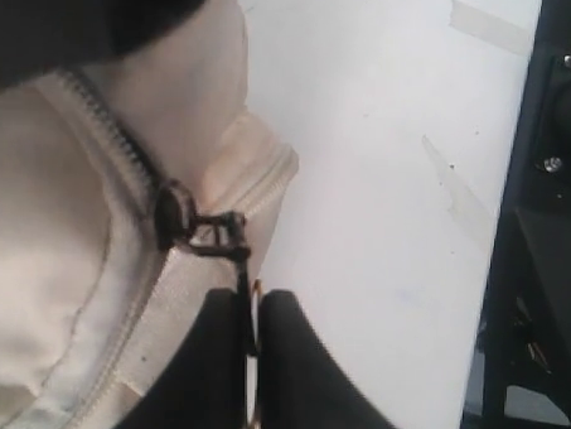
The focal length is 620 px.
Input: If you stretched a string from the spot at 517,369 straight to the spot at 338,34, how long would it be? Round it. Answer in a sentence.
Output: The segment joining the spot at 517,369 and the spot at 338,34 has a length of 21 cm.
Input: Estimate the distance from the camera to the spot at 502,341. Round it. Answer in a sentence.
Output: The camera is separated from the spot at 502,341 by 35 cm.
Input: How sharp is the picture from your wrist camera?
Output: Somewhat blurry and low resolution
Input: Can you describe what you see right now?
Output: A dark gripper is at a dark zipper pull on a cream fabric item lying on a white surface, with dark equipment along the right edge.
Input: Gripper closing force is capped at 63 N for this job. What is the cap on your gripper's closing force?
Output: 63 N
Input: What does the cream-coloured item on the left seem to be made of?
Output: It seems to be made of woven fabric.
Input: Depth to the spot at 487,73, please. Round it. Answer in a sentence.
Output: Measured from the camera, the spot at 487,73 is 39 cm away.
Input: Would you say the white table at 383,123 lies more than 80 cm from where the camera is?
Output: no
